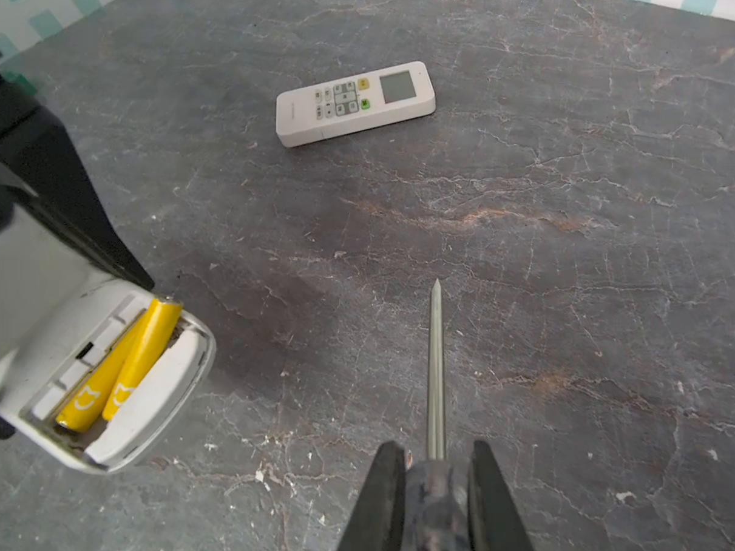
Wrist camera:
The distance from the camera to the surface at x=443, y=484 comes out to 0.080m.
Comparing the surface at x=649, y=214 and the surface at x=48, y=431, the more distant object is the surface at x=649, y=214.
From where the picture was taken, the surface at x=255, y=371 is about 0.256m away.
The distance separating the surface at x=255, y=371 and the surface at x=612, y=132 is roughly 0.291m.
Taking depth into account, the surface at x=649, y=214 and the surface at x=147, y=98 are 0.461m apart.
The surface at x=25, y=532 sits 0.246m from the camera.
